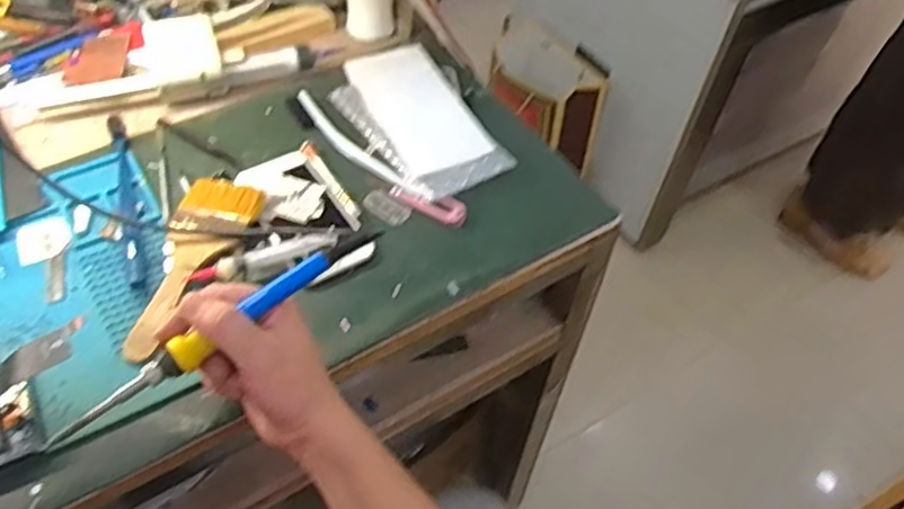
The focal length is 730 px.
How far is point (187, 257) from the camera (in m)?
0.555
